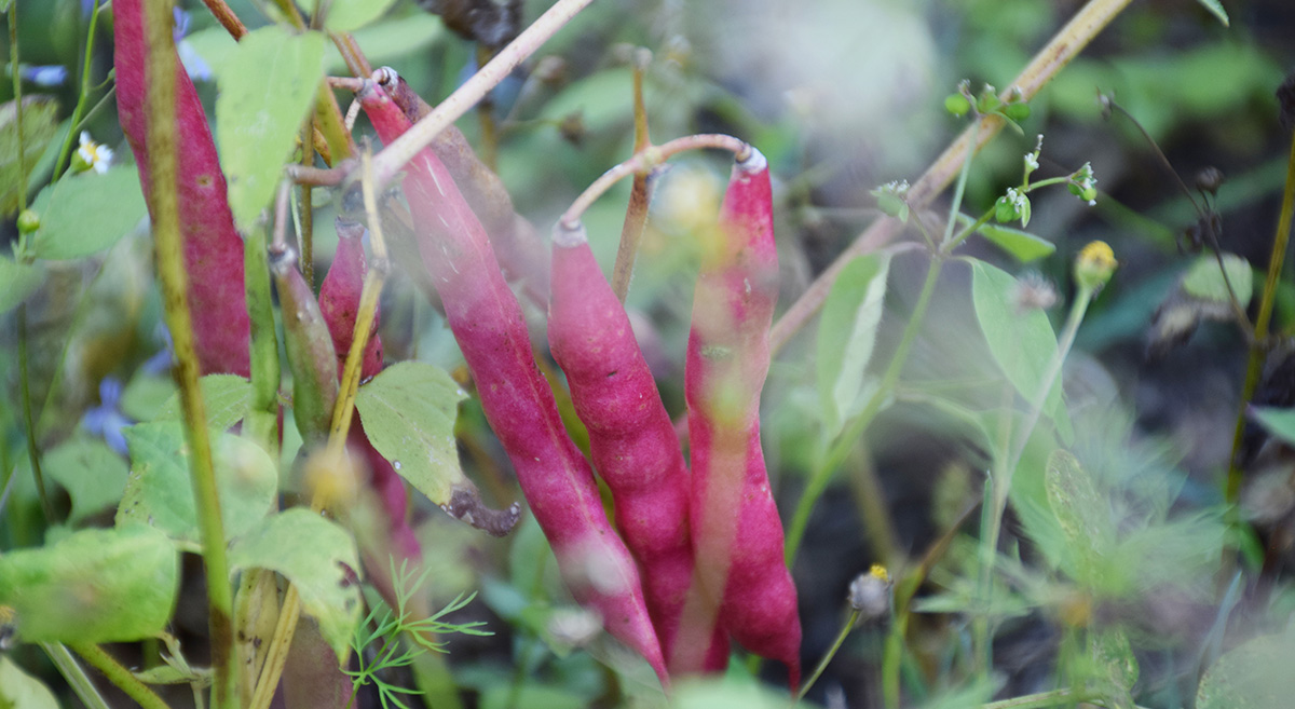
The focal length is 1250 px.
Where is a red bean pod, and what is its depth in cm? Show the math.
Location: (519, 392)
Edge pixels: (375, 86), (659, 677)
Size in pixels = sqrt((659 - 375)^2 + (677 - 86)^2) = 656 px
True size: about 14.5 cm
Distance from the camera = focal length * true size / size in pixels = 1250 * 14.5 / 656 = 27.6 cm
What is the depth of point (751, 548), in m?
0.289
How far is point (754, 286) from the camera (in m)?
0.257
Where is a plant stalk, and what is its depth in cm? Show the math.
Location: (635, 192)
Edge pixels: (624, 300), (645, 50)
Size in pixels = sqrt((645 - 624)^2 + (300 - 50)^2) = 251 px
True size: about 5.5 cm
Distance from the camera = focal length * true size / size in pixels = 1250 * 5.5 / 251 = 27.4 cm
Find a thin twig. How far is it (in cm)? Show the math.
Location: (648, 164)
Edge pixels: (559, 219), (731, 136)
Size in pixels = sqrt((731 - 559)^2 + (219 - 136)^2) = 191 px
True size: about 3.7 cm
Distance from the camera = focal length * true size / size in pixels = 1250 * 3.7 / 191 = 24.2 cm
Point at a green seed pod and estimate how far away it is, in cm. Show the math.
Location: (305, 346)
Edge pixels: (287, 248), (322, 437)
Size in pixels = sqrt((322 - 287)^2 + (437 - 248)^2) = 192 px
True size: about 3.7 cm
Distance from the camera = focal length * true size / size in pixels = 1250 * 3.7 / 192 = 24.1 cm
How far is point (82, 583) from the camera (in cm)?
20.9
